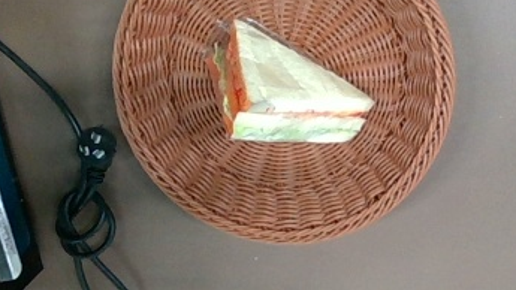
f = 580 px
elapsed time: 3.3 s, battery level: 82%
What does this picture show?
A wrapped triangular sandwich sits in a round brown woven basket on a plain surface, with a black power cord lying beside it.
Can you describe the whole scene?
A round, reddish-brown woven basket holding a triangular sandwich in clear wrapping rests on a grey-brown surface. To its left lies a black cable with a plug and a loose knot. Part of a dark object is visible at the left edge.
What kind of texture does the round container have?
A woven, wicker-like texture
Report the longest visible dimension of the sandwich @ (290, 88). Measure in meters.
Lengthwise, the sandwich @ (290, 88) comes in at around 0.137 m.
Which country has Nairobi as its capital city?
Nairobi is the capital of Kenya.
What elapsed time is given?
3.3 s
